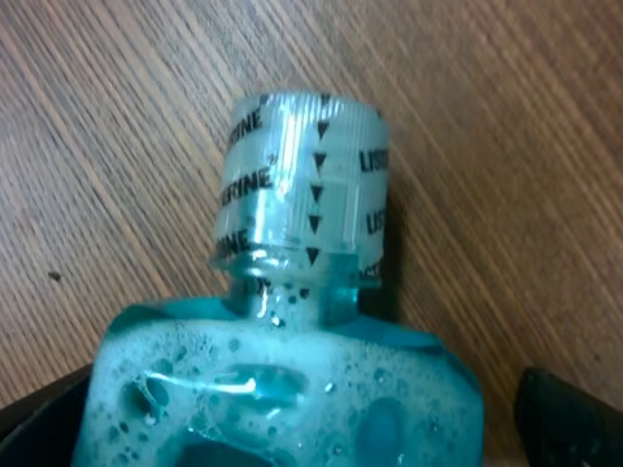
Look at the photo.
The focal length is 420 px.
Query: How far left or right of the fingertips is the blue-green bottle at x=279, y=388?
Result: 5 millimetres left or so.
